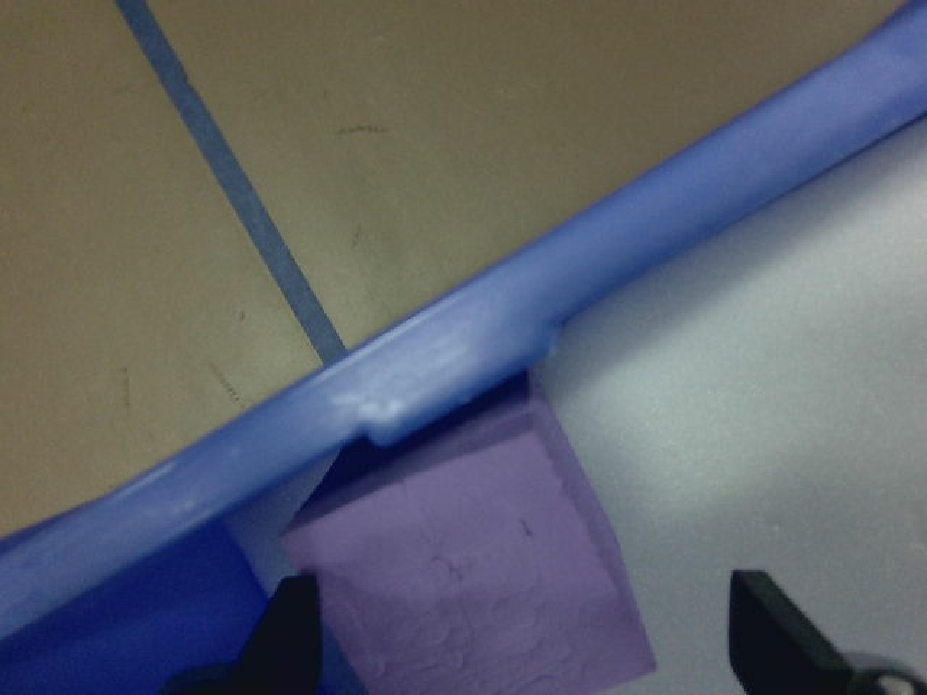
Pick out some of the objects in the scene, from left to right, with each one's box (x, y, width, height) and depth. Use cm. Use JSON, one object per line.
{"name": "blue plastic bin", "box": [0, 0, 927, 686], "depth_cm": 9.3}
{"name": "purple foam block", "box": [284, 389, 371, 306], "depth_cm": 13.6}

